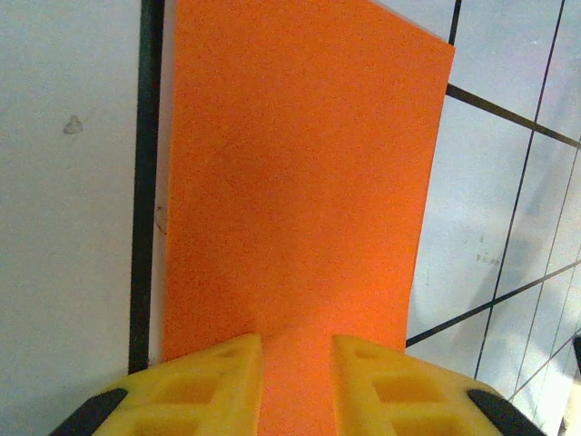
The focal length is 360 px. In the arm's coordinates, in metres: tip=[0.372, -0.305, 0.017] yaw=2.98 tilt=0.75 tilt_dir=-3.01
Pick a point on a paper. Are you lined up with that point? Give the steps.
Paper: pixel (300, 172)
Spot straight below the gripper: (279, 341)
Offset right in the image ≈ 0.006 m
Offset up in the image ≈ 0.046 m
Image right, in the arm's axes = (cos(yaw), sin(yaw)) = (cos(2.98), sin(2.98)) = (-0.987, 0.161)
Image up, in the arm's axes = (-sin(yaw), cos(yaw)) = (-0.161, -0.987)
Move = offset right × image right + offset up × image up = 0.006 × (-0.987, 0.161) + 0.046 × (-0.161, -0.987) = (-0.013, -0.044) m
Target = tip + move = (0.372, -0.305) + (-0.013, -0.044) = (0.359, -0.349) m
Distance to move = √((-0.013)² + (-0.044)²) = 0.046 m
Lined up (within 0.02 m)? 0.046 ≥ 0.02, so no
